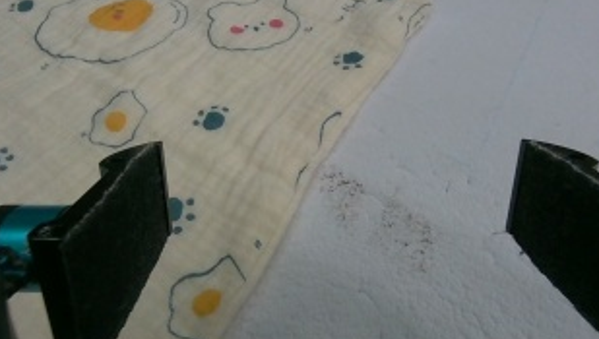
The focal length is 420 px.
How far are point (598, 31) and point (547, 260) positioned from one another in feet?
0.670

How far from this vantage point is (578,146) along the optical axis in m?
0.179

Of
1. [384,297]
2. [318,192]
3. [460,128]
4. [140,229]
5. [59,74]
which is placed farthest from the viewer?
[59,74]

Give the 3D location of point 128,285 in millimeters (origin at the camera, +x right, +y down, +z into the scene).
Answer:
(-33, 22, 81)

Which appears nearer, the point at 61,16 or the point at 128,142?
the point at 128,142

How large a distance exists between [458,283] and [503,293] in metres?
0.014

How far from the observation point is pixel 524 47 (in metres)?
0.220

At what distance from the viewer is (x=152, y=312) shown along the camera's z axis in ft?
0.449

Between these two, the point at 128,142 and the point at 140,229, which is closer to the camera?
the point at 140,229

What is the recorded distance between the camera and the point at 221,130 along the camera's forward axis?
18.4 centimetres

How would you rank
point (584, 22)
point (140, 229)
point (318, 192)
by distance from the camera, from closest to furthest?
1. point (140, 229)
2. point (318, 192)
3. point (584, 22)

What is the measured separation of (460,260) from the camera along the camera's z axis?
0.148m

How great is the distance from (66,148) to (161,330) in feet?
0.307

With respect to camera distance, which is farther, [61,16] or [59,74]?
[61,16]

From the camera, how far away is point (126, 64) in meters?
0.212

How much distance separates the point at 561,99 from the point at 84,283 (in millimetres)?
209

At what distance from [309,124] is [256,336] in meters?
0.091

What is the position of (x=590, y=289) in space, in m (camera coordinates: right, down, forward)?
(0.051, 0.021, 0.076)

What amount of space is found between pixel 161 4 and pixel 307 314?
20.0cm

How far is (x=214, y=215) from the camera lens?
0.158m

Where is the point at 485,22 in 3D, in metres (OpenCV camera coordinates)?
(0.105, -0.083, 0.233)

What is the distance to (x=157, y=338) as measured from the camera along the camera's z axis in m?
0.132

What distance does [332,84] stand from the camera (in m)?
0.203
